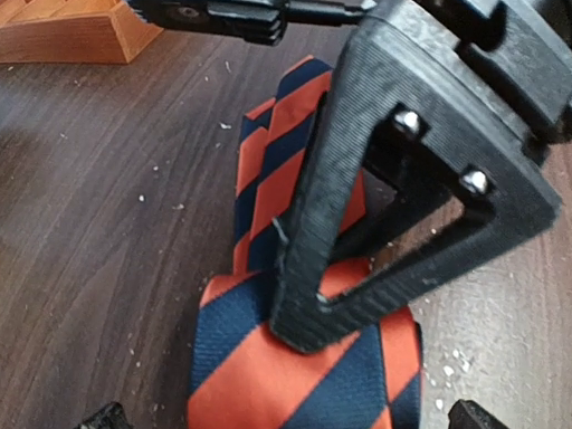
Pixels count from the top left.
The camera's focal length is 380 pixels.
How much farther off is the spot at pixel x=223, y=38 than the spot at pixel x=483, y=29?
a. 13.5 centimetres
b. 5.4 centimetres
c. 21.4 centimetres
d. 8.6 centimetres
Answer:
c
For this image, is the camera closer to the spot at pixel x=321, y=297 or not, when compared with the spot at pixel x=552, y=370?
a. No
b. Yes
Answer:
b
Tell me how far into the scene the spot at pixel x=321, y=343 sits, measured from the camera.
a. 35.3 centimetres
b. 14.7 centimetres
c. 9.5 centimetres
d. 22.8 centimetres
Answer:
c
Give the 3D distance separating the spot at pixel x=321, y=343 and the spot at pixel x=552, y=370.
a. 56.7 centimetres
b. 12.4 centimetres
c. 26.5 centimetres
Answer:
b
